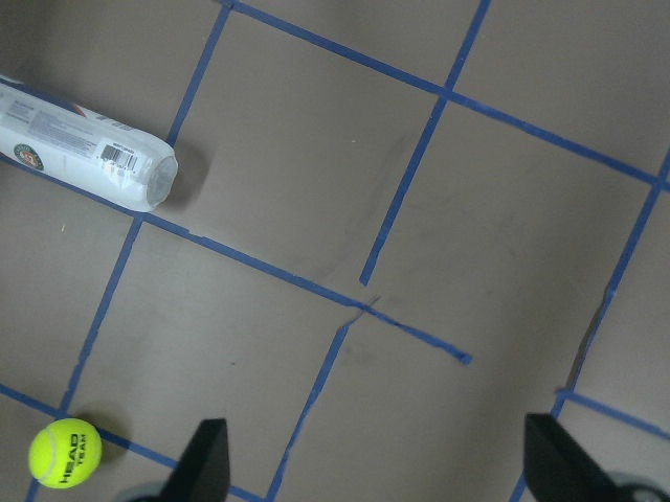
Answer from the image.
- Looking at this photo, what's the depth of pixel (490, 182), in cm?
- 50.1 centimetres.
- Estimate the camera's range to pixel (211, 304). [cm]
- 51.9 centimetres.
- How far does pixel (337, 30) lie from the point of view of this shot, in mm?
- 498 millimetres.
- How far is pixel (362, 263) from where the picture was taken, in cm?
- 51.0 centimetres.
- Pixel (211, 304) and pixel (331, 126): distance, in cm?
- 22.7 centimetres.
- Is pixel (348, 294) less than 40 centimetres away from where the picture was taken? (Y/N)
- N.
